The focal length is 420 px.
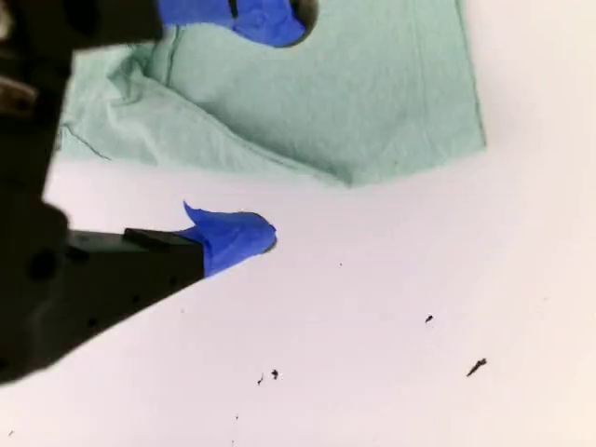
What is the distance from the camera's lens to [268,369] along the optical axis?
28.7cm

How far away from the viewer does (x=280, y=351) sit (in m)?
0.286

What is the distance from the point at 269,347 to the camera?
28.7cm

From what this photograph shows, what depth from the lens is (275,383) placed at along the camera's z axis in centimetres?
28.6

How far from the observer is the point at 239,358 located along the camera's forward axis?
290mm

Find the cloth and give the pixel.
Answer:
(354, 93)

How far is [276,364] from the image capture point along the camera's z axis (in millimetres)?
286
